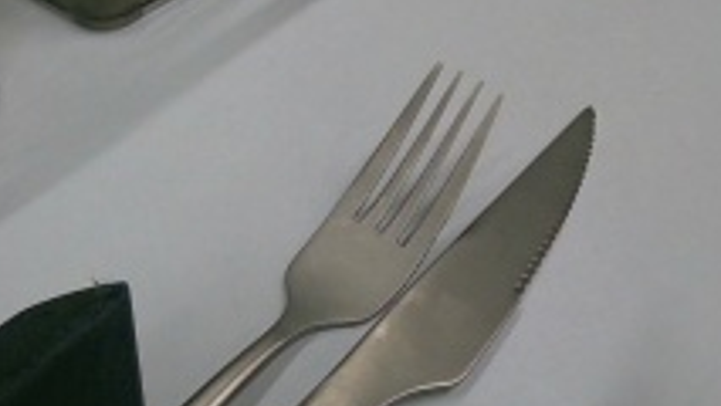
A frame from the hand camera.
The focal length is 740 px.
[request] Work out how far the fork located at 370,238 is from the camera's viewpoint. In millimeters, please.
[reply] Estimated at 166 mm.
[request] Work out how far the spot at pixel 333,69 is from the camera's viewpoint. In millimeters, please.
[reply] Estimated at 209 mm.
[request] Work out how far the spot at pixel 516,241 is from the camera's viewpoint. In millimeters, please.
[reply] Estimated at 167 mm.
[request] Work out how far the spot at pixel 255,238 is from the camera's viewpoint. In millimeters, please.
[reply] Estimated at 166 mm.
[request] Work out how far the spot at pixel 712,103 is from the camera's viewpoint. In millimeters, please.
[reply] Estimated at 208 mm.
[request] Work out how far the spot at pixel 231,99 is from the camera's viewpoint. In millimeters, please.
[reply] Estimated at 198 mm.
